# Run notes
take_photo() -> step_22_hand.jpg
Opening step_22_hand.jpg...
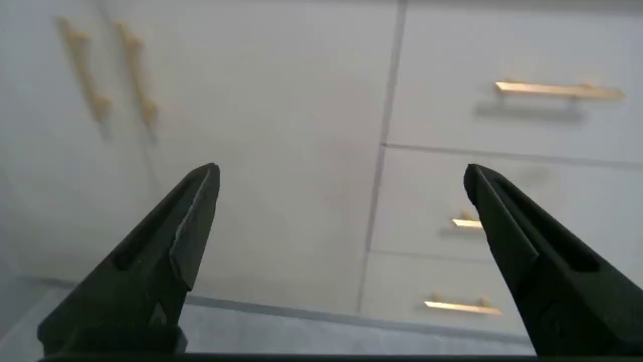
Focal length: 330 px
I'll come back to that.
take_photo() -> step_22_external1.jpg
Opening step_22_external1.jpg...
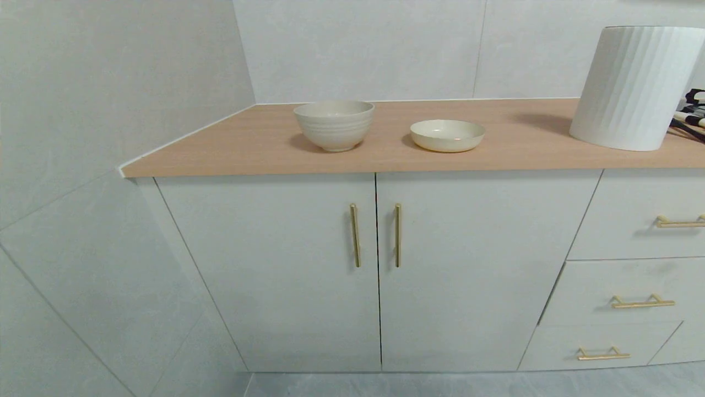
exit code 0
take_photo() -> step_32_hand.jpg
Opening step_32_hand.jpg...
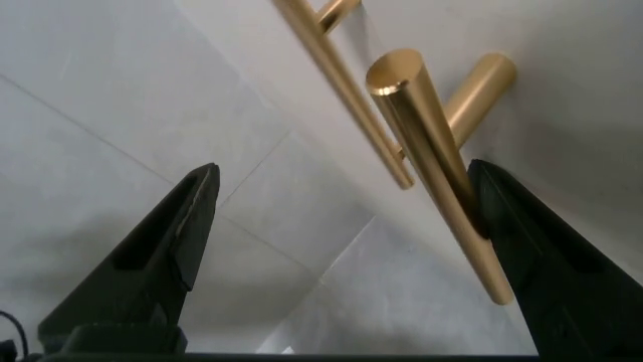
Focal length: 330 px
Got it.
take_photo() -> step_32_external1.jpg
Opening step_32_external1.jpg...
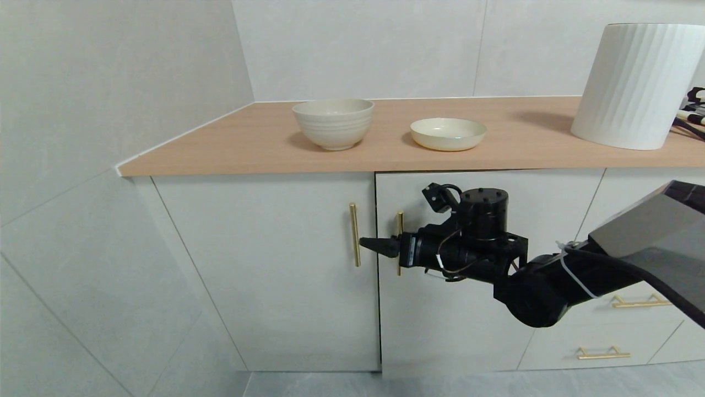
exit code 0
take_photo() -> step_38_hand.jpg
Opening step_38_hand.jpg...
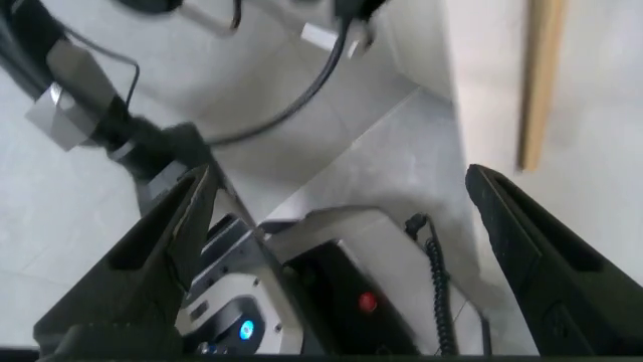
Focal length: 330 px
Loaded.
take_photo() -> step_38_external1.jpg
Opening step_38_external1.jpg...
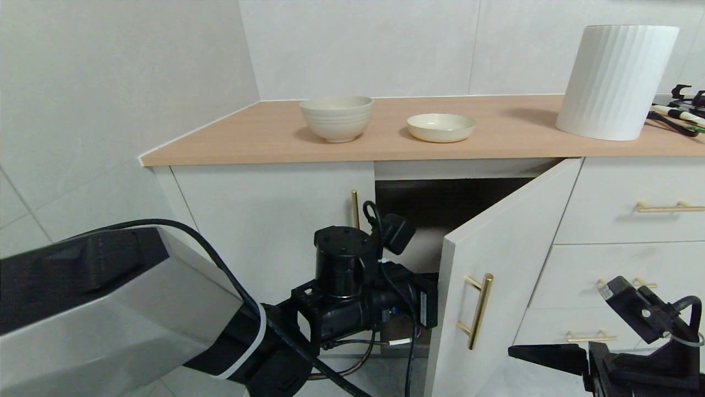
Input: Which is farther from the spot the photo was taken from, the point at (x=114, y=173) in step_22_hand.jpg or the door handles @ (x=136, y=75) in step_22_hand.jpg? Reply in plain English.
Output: My answer is the point at (x=114, y=173) in step_22_hand.jpg.
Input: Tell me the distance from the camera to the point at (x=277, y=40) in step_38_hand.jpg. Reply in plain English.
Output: 70.5 centimetres, roughly.
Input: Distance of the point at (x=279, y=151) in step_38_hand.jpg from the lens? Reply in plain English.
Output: That's 91.2 centimetres.
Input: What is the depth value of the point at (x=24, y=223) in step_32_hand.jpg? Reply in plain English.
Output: 47.6 centimetres.
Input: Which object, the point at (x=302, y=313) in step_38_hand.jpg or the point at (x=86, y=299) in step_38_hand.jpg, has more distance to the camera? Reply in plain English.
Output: It would be the point at (x=302, y=313) in step_38_hand.jpg.
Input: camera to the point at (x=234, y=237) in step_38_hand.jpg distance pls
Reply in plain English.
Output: 54.6 centimetres.
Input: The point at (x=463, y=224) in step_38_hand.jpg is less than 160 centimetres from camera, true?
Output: yes
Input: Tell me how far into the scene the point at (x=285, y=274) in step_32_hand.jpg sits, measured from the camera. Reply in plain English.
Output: About 82.0 centimetres from the camera.
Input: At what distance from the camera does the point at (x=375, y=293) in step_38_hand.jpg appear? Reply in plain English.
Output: 67.9 centimetres, roughly.
